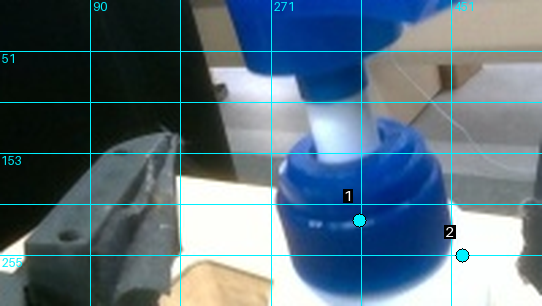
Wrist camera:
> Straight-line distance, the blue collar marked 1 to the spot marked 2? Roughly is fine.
About 2 centimetres
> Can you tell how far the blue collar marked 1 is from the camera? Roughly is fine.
About 11 centimetres
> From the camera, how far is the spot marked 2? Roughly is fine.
About 11 centimetres
